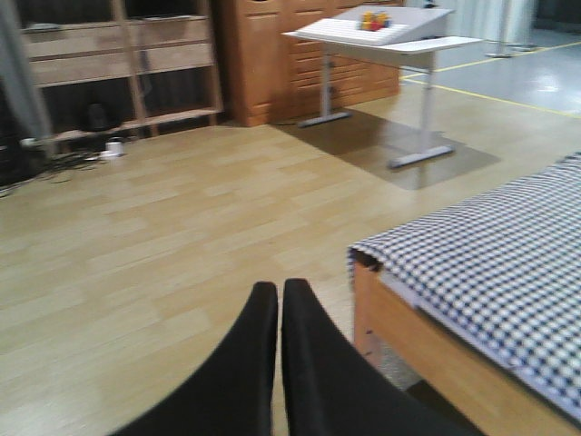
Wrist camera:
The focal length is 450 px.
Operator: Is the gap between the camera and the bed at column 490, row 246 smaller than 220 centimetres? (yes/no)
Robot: Yes.
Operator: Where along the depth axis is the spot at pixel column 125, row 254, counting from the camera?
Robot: About 189.1 centimetres.
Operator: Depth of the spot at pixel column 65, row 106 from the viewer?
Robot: About 323.1 centimetres.
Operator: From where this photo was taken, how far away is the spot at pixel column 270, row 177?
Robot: About 256.0 centimetres.
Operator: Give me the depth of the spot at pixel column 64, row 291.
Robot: About 156.3 centimetres.
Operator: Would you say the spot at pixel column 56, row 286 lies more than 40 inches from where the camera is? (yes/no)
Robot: Yes.
